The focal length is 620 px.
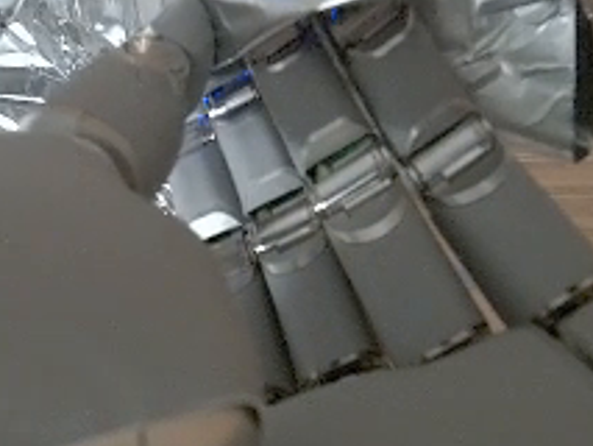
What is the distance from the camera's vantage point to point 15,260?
2.14 inches

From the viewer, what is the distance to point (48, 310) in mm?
53

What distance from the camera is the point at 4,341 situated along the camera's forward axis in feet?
0.164

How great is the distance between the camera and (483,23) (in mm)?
132

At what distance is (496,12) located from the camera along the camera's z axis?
0.131m

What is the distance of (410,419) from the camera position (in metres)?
0.068

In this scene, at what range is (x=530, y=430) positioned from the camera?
66mm

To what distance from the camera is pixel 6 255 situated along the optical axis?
2.14 inches
